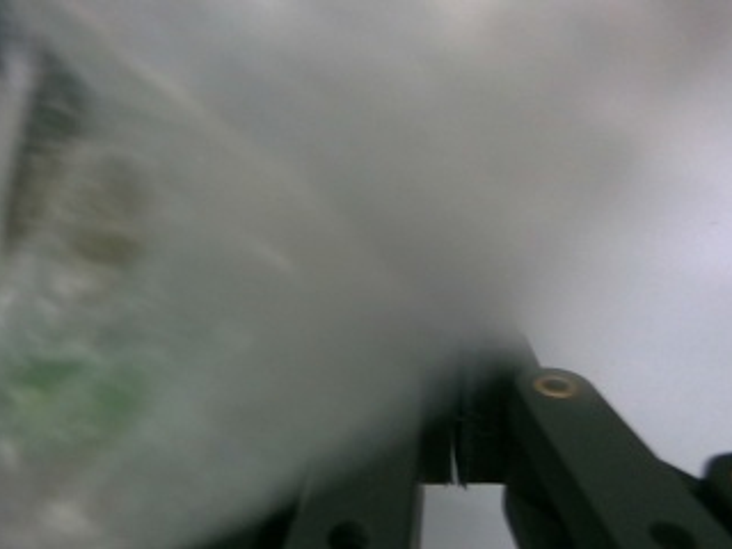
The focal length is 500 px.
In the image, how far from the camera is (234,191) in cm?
22.5

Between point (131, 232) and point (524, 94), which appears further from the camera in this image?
point (524, 94)

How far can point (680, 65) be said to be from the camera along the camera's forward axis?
24.6 centimetres

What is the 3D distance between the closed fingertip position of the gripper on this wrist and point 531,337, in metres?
0.07

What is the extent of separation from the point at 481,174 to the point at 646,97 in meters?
0.10

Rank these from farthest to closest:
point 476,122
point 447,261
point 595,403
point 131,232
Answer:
point 476,122
point 131,232
point 447,261
point 595,403

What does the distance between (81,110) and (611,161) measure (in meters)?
0.25

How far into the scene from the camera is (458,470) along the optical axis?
0.253ft

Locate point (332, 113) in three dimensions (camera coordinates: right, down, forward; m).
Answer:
(-0.017, -0.083, 0.256)

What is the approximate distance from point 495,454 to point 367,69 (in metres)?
0.25

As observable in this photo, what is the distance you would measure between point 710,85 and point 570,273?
143 mm

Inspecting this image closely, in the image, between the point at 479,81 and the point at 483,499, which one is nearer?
the point at 483,499

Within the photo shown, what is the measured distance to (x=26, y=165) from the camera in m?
0.23

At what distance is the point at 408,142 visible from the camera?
0.778 ft

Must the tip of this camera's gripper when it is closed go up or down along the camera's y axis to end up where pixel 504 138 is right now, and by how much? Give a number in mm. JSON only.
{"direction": "up", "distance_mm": 71}

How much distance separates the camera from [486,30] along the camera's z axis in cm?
29.6

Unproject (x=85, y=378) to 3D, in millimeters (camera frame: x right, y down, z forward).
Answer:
(-93, 35, 172)

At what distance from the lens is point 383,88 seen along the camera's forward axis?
0.27 meters

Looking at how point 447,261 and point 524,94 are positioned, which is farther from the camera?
point 524,94

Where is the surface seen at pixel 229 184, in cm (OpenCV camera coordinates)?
(-6.1, -4.1, 22.8)

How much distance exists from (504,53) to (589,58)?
0.05 m

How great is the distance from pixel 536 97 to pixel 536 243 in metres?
0.10

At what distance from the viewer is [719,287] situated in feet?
0.53

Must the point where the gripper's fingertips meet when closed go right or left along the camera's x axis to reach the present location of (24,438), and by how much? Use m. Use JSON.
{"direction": "left", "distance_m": 0.120}

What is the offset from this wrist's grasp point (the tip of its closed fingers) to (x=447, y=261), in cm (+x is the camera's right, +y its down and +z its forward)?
(1.5, -1.1, 7.8)

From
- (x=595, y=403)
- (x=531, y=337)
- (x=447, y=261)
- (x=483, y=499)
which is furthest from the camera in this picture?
(x=447, y=261)

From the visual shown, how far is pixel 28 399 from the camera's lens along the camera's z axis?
0.559ft
